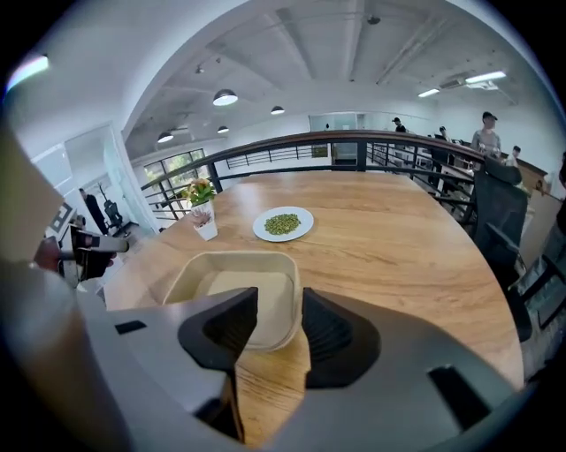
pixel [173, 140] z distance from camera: 364.7 cm
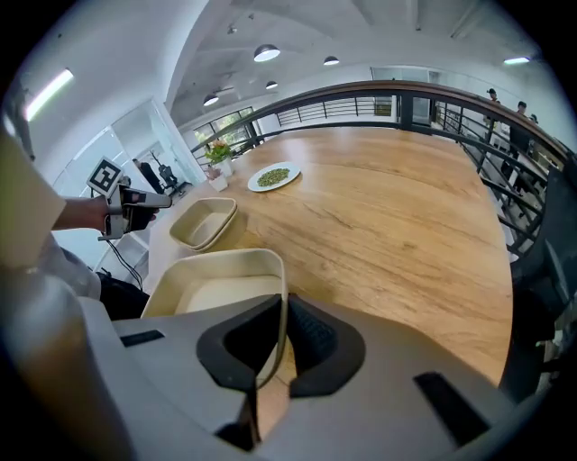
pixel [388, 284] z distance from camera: 12.7 cm
